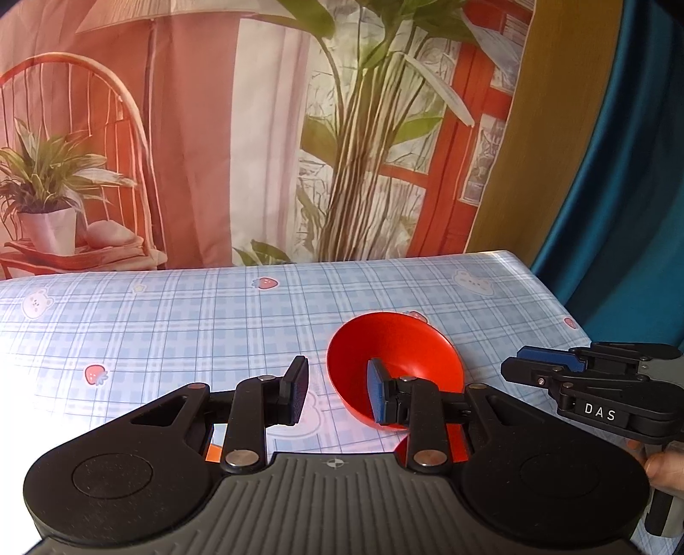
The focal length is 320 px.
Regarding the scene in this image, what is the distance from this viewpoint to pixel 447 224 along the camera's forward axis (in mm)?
477

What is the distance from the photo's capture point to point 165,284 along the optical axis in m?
0.35

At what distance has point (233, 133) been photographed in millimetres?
351

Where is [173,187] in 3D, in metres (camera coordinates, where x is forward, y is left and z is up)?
(0.382, 0.220, 0.134)

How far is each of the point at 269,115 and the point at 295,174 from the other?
0.290 ft

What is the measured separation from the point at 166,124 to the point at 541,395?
1.770ft

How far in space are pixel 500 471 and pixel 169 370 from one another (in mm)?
279

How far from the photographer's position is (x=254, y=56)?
0.948ft

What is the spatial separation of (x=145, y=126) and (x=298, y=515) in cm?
42.6

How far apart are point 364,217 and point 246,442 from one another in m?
0.43

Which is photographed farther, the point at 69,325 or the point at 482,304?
the point at 482,304

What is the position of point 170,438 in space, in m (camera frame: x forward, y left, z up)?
(0.061, 0.038, -0.035)

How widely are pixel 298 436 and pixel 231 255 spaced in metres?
0.32

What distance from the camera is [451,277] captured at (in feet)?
1.41

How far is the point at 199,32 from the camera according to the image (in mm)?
251

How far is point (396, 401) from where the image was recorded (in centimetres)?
10.1

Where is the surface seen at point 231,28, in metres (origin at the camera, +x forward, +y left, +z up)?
(0.258, 0.117, 0.290)

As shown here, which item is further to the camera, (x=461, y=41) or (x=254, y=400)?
(x=461, y=41)

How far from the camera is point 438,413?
3.06 inches

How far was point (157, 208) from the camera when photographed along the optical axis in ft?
1.30

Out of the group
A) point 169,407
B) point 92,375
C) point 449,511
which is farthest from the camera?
point 92,375

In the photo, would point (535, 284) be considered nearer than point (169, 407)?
No

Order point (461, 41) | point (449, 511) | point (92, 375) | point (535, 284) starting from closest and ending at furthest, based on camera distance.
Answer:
point (449, 511)
point (92, 375)
point (461, 41)
point (535, 284)
